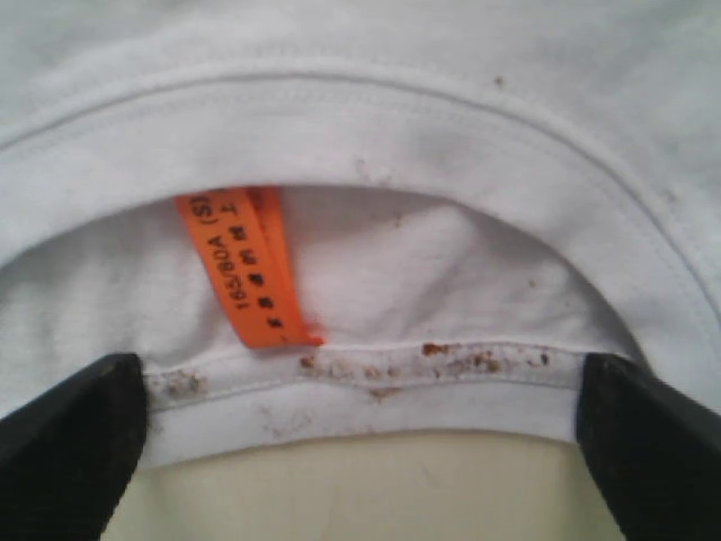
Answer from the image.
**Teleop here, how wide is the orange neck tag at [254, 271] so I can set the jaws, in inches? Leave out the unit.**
0.6

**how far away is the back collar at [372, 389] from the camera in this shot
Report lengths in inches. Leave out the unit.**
4.6

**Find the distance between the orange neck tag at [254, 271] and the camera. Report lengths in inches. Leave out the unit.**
4.0

